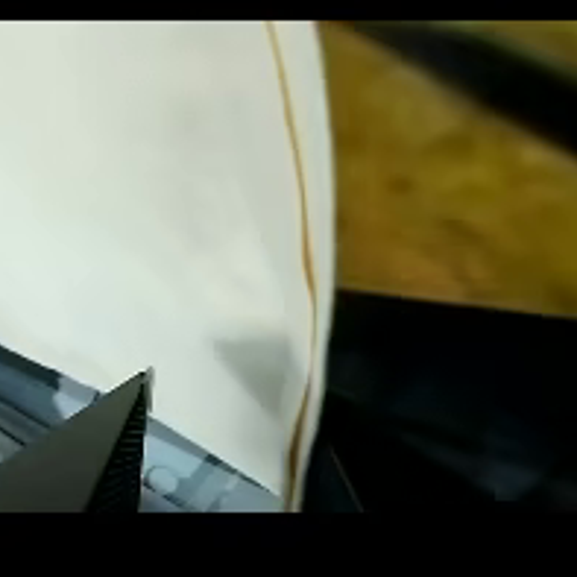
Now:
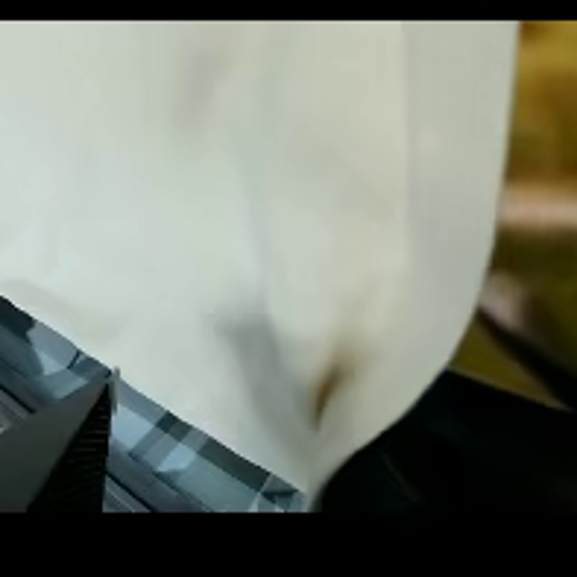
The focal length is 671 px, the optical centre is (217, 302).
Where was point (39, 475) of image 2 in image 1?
on the gripper
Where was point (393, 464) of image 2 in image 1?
on the gripper
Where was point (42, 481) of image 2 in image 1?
on the gripper
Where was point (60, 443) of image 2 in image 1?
on the gripper
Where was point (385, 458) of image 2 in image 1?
on the gripper
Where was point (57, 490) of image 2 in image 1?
on the gripper
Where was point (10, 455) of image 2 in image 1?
on the gripper
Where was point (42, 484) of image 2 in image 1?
on the gripper
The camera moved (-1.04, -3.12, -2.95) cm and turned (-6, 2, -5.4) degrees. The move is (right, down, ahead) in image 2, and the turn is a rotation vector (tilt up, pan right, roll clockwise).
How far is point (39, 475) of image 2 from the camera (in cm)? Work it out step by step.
Match in image 1: it moves with the camera, so can't triangulate
Depth by eye ≈ 13.8 cm
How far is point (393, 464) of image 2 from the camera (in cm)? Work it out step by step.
Match in image 1: it moves with the camera, so can't triangulate
Depth by eye ≈ 14.5 cm
